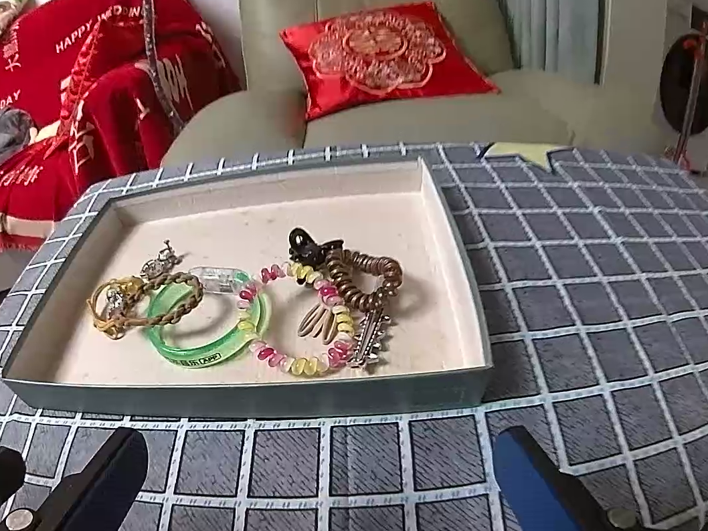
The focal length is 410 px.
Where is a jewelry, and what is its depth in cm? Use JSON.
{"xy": [316, 366], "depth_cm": 21.8}
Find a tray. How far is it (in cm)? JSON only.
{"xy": [387, 206], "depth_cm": 32.4}
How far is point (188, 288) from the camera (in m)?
0.278
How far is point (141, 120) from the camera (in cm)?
74.8
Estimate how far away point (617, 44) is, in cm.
72.1
